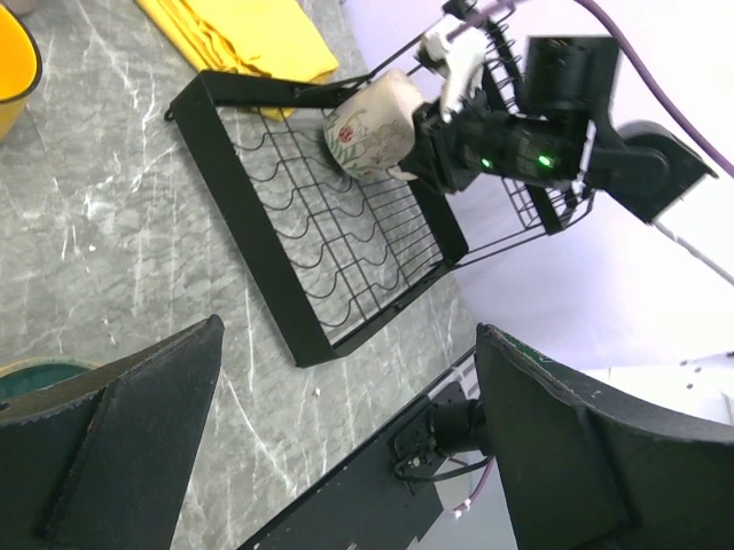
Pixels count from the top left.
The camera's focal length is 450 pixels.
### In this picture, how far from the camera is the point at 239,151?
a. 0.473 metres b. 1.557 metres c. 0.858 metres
a

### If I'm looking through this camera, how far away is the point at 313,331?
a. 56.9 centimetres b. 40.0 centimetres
b

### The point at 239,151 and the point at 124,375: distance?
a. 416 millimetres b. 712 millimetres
a

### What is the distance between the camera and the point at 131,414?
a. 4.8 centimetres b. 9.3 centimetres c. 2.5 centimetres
b

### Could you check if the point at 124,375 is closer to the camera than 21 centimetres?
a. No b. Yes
b

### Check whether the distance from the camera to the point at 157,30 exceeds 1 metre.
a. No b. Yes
a

